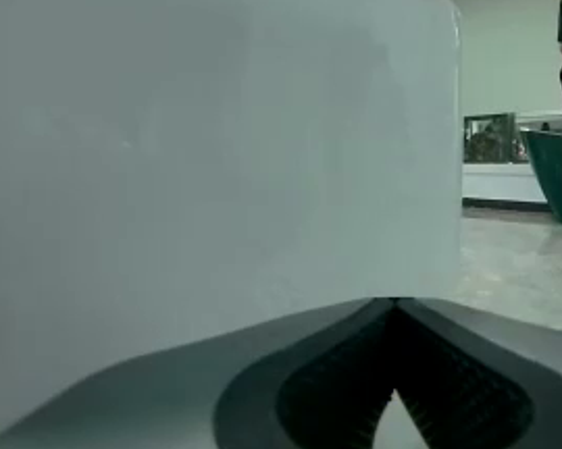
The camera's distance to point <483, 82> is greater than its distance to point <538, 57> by 0.51 m.
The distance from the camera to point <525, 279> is 0.92 m.
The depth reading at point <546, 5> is 1.74 m.
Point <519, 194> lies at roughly 2.24 m from the camera.
